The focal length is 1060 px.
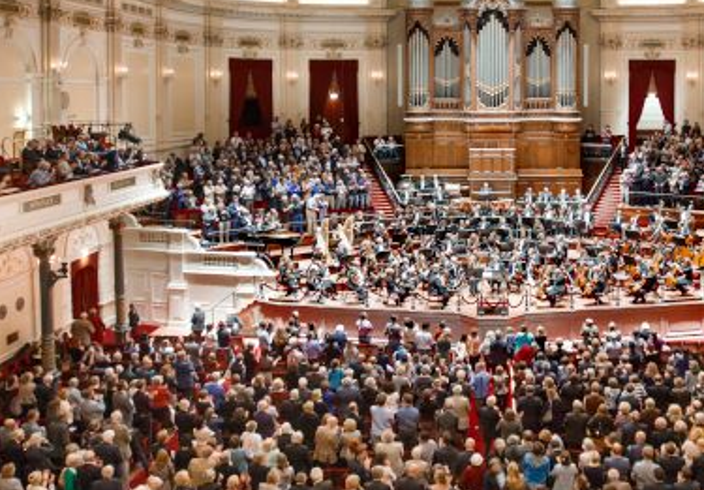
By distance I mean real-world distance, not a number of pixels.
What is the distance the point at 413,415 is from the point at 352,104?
2279cm

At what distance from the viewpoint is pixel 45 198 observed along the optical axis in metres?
19.7

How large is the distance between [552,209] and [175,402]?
1423cm

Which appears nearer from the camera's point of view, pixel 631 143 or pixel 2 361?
pixel 2 361

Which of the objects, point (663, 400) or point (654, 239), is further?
point (654, 239)

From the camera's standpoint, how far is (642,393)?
14.2m

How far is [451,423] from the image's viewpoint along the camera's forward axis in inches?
538

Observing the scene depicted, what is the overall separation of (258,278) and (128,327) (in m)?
2.99

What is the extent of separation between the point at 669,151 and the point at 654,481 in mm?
21289

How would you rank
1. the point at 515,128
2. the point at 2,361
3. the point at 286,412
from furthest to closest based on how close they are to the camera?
the point at 515,128 > the point at 2,361 > the point at 286,412

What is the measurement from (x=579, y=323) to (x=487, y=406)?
25.1 ft

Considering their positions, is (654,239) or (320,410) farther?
(654,239)

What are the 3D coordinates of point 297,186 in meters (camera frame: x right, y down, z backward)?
(-1.38, -1.53, -28.62)

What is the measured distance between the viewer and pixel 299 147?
104 feet

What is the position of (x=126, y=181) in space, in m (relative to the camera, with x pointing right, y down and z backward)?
(-4.83, -1.37, -24.06)

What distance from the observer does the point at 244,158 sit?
30.9 m

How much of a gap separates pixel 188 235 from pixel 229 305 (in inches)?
80.5

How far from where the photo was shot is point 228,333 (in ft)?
64.9

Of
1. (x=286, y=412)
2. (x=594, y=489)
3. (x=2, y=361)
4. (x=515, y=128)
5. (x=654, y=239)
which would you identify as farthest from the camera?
(x=515, y=128)

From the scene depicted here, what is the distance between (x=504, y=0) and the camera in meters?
32.3

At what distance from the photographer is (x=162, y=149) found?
3075cm

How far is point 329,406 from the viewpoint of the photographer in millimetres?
14489

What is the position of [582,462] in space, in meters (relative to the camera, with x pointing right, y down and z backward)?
(2.45, 2.32, -11.04)
